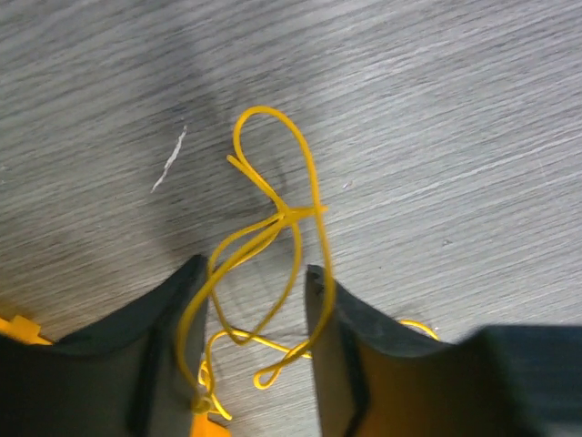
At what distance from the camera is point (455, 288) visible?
18.1cm

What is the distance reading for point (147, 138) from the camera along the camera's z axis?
4.75 inches

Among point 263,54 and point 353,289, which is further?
point 353,289

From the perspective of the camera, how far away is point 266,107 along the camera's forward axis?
0.122 metres

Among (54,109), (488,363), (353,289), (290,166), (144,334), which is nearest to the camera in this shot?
(488,363)

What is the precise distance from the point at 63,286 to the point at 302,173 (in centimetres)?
10.1

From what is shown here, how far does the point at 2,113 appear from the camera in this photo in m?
0.109

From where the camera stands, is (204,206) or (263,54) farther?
(204,206)

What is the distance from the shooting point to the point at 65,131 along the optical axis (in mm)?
114

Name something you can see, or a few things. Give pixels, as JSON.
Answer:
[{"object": "single yellow cable", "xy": [280, 216]}]

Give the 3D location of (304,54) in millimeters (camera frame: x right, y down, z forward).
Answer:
(4, -48, 116)

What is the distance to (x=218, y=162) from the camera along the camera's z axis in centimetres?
12.9

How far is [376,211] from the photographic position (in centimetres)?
15.1

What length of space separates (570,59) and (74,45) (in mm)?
152

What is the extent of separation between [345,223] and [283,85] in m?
0.058

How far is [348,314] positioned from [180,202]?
0.073 meters

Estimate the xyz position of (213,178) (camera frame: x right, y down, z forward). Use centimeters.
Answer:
(-2.6, -1.3, 13.2)

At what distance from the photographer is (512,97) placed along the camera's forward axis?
136 mm
